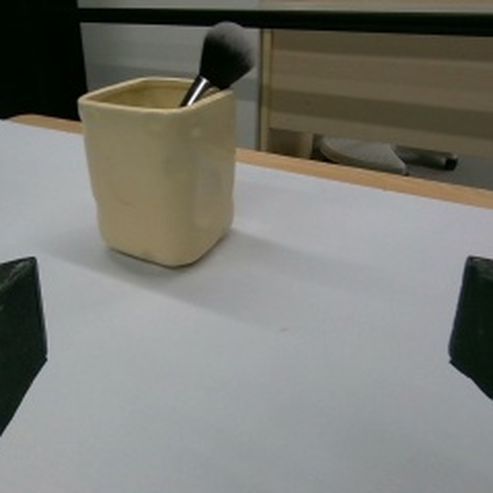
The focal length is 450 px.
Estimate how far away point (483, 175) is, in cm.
196.0
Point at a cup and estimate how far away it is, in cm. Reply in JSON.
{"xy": [159, 144], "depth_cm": 25.4}
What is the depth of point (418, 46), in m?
1.25
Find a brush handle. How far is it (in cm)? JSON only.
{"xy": [202, 87], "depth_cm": 28.6}
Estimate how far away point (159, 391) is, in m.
0.22
